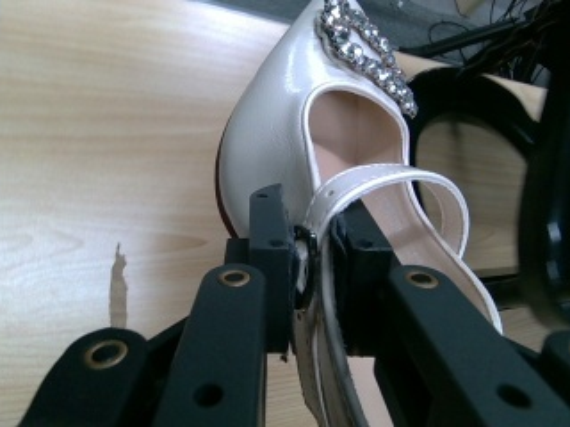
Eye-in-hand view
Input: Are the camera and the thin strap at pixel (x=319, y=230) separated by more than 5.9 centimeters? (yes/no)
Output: yes
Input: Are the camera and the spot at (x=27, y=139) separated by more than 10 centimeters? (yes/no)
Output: yes
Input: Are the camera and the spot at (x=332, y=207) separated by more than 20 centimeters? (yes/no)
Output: no
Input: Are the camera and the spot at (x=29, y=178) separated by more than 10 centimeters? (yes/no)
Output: yes
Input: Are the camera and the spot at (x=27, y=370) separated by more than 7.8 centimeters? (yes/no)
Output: yes
